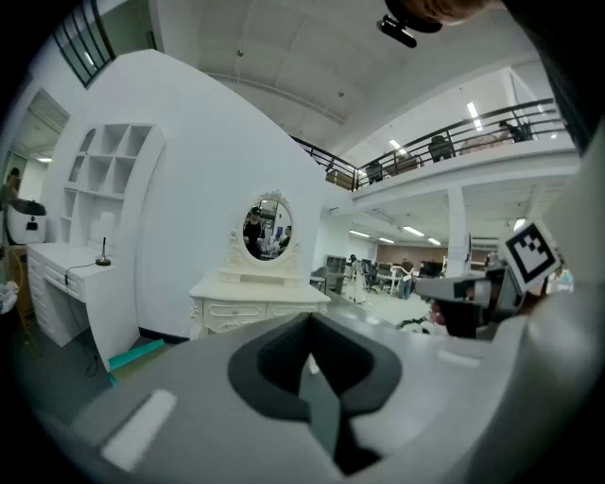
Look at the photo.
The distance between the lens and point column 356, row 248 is 5.249m.
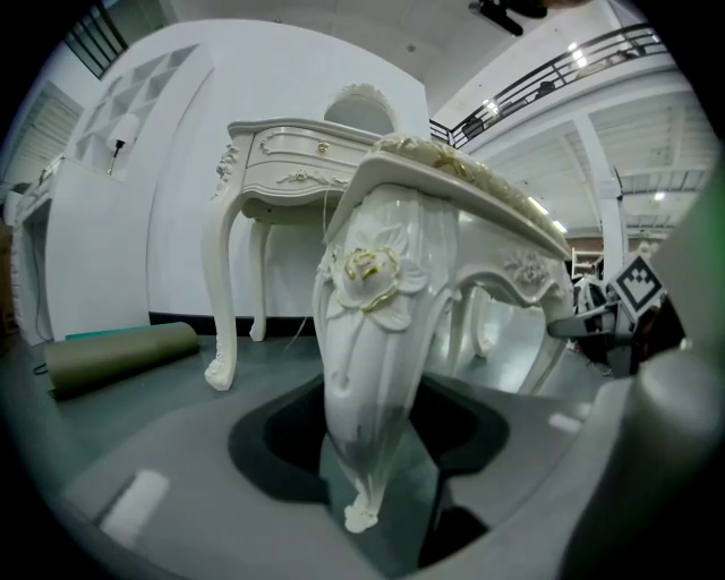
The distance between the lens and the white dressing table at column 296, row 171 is 0.354m.
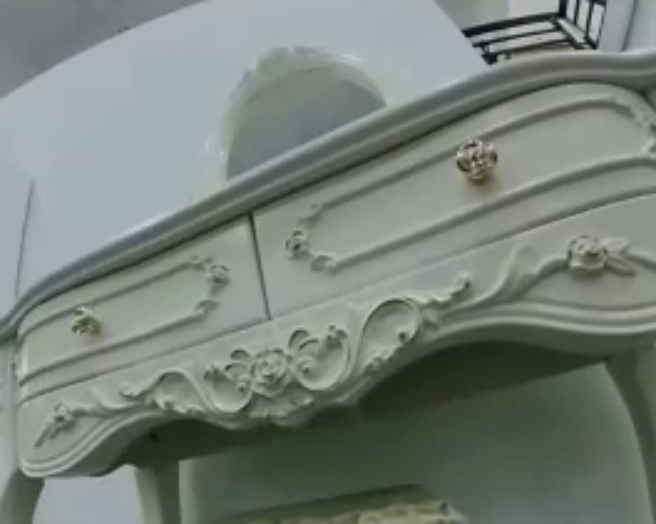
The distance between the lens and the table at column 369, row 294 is 0.294m.
